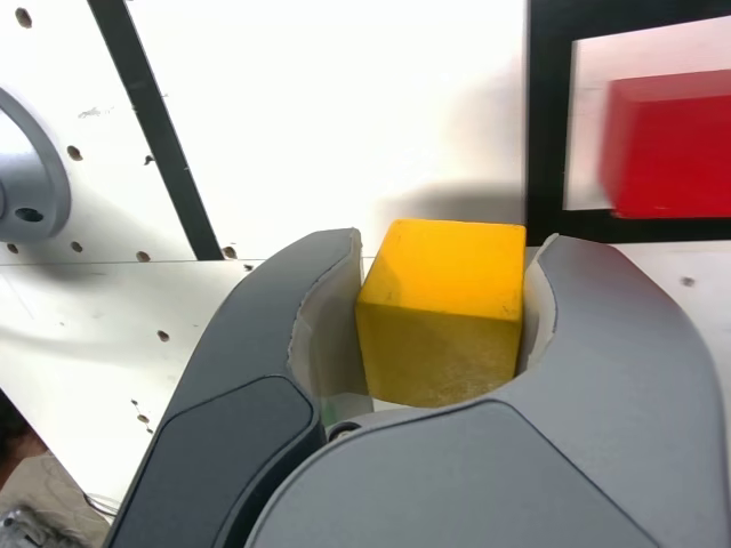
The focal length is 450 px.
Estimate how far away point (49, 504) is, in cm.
237.7
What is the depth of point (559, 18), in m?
0.165
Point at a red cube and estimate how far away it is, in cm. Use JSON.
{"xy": [666, 147], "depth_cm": 14.4}
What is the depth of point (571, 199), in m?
0.199
